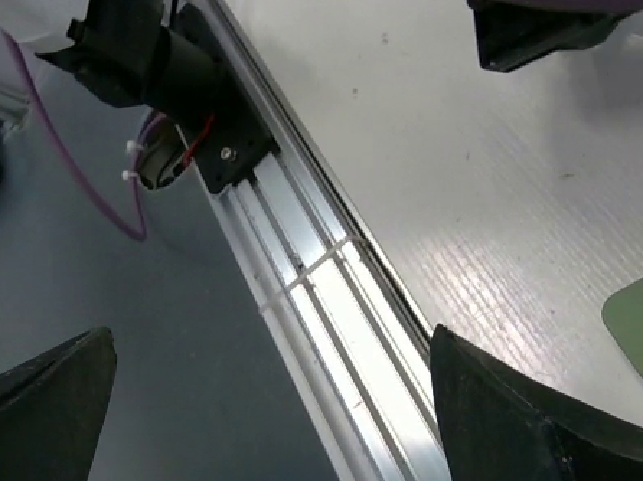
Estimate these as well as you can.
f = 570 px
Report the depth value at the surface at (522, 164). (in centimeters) The distance from the camera to the surface at (522, 164) is 32.8 centimeters.
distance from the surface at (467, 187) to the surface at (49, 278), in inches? A straight line from the surface at (467, 187) to the surface at (49, 278) would be 18.5 inches long.
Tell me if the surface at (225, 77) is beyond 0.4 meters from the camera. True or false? true
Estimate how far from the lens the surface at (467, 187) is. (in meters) Measured from the camera, the surface at (467, 187) is 0.344 meters away.
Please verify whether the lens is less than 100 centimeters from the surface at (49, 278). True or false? true
